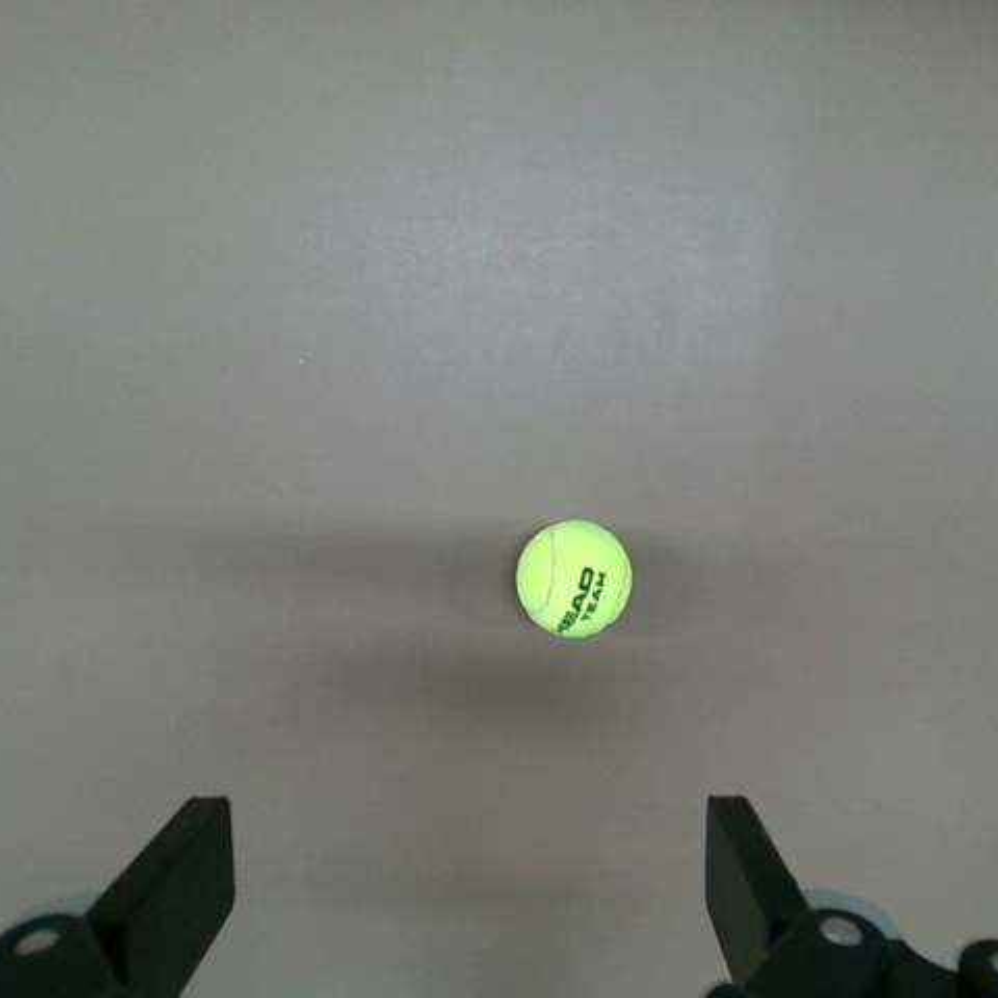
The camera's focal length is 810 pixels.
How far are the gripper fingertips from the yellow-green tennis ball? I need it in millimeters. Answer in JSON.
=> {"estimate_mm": 310}
